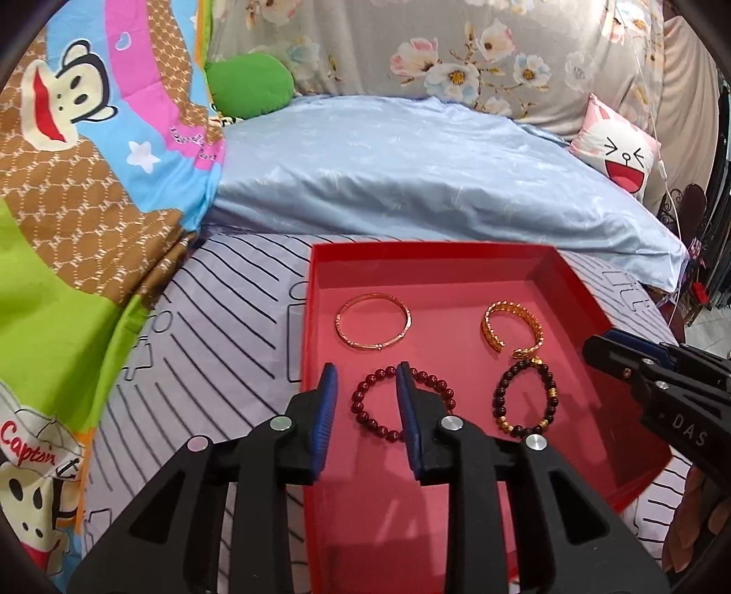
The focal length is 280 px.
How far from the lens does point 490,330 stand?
0.705 feet

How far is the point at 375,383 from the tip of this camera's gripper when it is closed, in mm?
64

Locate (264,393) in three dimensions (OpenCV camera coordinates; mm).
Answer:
(-71, 67, 180)

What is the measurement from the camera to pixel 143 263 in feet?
0.747

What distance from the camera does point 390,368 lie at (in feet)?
0.630

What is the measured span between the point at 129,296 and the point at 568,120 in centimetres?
146.7

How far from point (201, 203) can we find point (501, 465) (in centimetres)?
41.4

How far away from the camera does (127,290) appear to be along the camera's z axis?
0.208m

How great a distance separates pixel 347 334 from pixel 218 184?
30.6cm

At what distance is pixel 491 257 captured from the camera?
24.5 cm

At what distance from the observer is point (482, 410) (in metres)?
0.175

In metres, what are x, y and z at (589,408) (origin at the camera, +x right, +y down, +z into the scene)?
(0.186, 0.093, 0.165)

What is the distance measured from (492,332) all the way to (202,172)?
17.30 inches

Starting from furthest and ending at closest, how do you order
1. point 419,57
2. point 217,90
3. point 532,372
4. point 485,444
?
point 419,57
point 217,90
point 532,372
point 485,444

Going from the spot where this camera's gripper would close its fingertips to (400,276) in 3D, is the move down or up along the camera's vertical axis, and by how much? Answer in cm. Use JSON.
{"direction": "up", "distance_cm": 5.4}

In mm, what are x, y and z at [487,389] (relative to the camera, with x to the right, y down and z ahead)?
(90, 68, 186)

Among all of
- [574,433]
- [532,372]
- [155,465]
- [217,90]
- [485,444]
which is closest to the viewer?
[485,444]

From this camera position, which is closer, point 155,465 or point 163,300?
point 155,465

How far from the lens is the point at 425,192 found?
0.363 meters

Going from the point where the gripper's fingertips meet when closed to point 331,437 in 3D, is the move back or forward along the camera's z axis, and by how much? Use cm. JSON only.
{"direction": "forward", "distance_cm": 3.0}

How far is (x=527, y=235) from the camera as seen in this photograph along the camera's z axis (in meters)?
0.396

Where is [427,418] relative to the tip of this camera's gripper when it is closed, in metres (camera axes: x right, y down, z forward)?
(0.020, 0.004, -0.048)

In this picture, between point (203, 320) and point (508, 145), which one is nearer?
point (203, 320)

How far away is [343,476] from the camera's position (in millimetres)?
142

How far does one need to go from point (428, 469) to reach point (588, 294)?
230 mm

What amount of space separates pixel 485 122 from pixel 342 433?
104.6cm

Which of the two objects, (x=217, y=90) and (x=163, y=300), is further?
(x=217, y=90)
